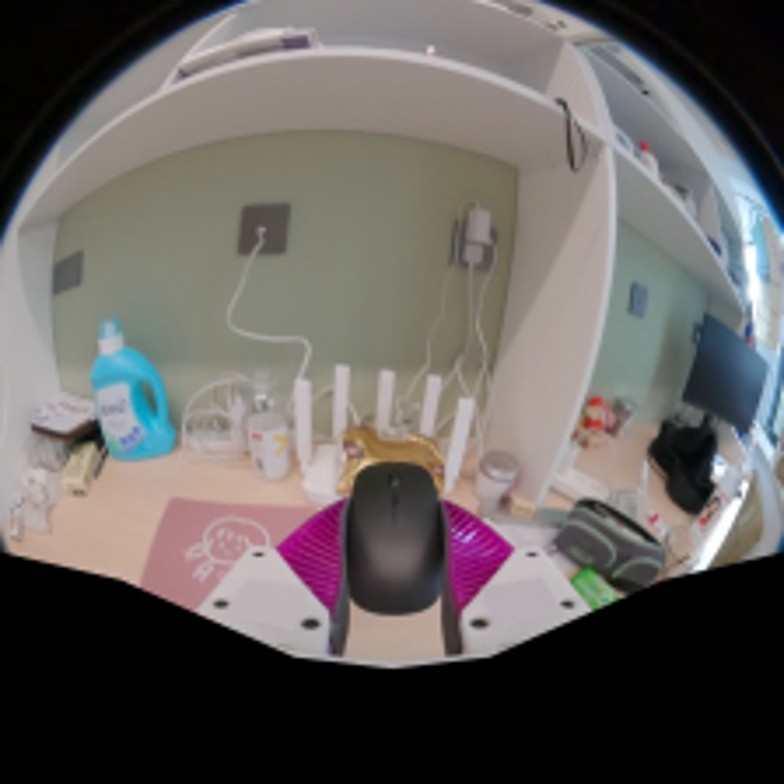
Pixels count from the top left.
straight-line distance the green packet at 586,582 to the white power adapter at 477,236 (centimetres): 58
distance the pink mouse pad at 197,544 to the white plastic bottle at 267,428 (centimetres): 21
